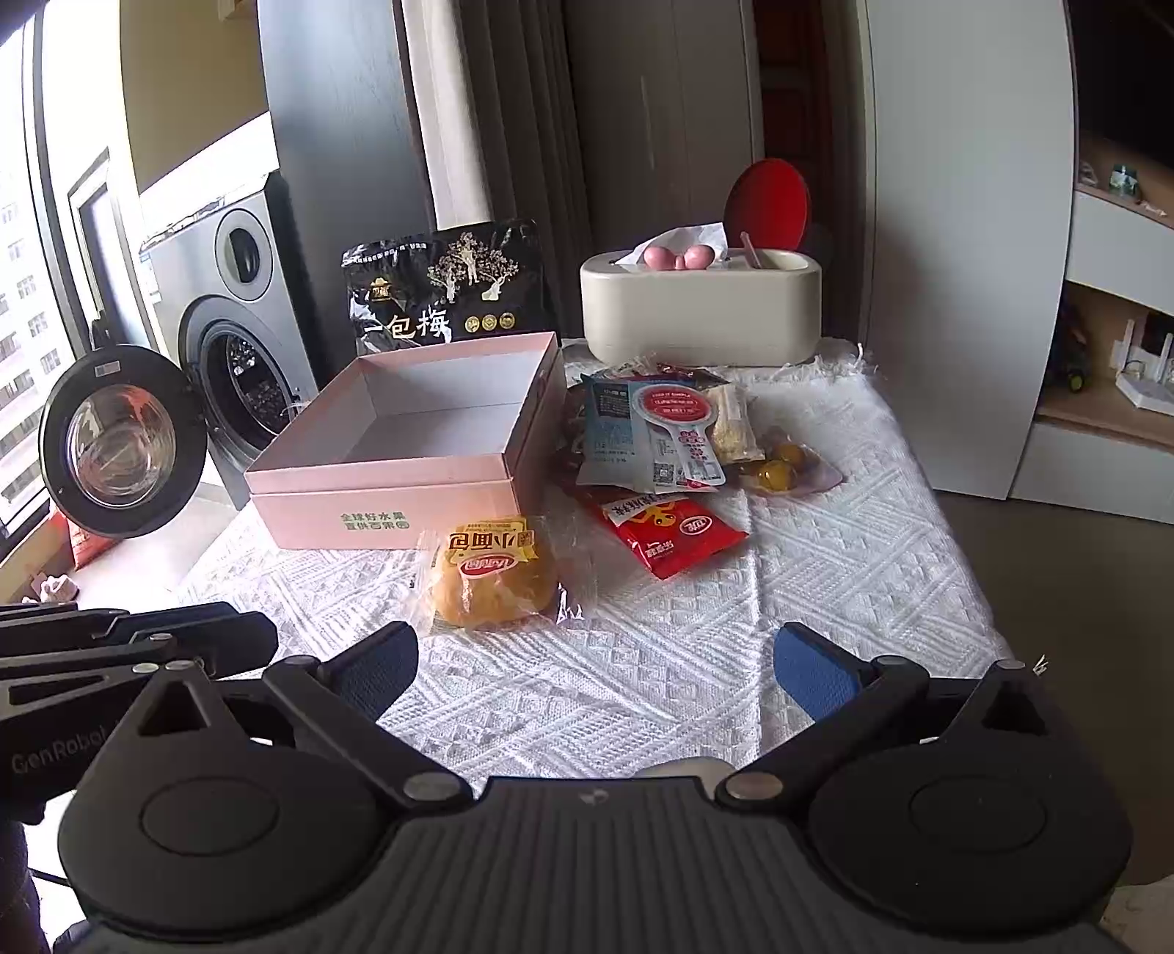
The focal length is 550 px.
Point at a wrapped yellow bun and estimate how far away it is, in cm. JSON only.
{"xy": [491, 579], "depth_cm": 27.1}
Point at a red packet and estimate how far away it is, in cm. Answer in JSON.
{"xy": [672, 533], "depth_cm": 31.8}
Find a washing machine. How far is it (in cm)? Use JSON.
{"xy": [227, 329], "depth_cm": 94.0}
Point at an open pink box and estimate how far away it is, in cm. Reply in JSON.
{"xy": [381, 514], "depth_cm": 32.9}
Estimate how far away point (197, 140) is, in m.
0.737
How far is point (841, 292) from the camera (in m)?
1.023
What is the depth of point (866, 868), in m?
0.039
